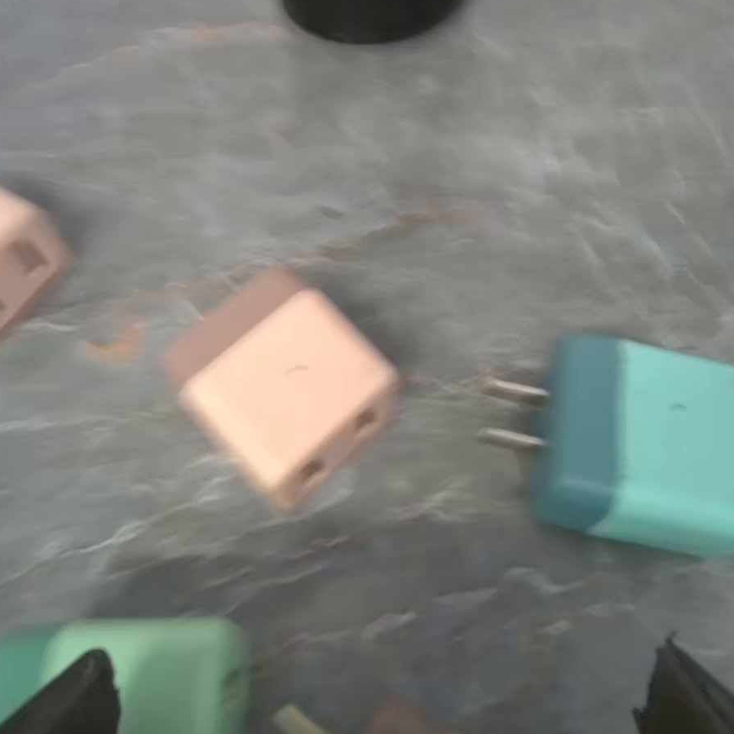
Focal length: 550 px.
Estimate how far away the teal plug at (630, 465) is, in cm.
12.5
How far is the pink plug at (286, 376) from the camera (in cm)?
13.2
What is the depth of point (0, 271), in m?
0.166
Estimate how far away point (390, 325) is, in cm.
17.4
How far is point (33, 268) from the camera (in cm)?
17.7
